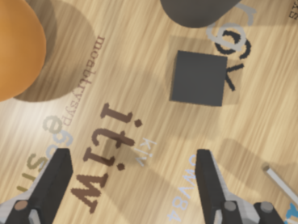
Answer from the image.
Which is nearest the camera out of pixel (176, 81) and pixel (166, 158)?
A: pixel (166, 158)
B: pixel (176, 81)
B
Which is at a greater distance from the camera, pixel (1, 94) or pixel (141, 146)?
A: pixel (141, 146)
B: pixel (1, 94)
A
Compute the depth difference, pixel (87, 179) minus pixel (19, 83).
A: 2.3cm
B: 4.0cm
B
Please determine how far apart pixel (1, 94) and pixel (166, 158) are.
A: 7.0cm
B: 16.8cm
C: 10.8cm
C
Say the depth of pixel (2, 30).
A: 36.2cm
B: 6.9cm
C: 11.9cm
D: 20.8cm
C
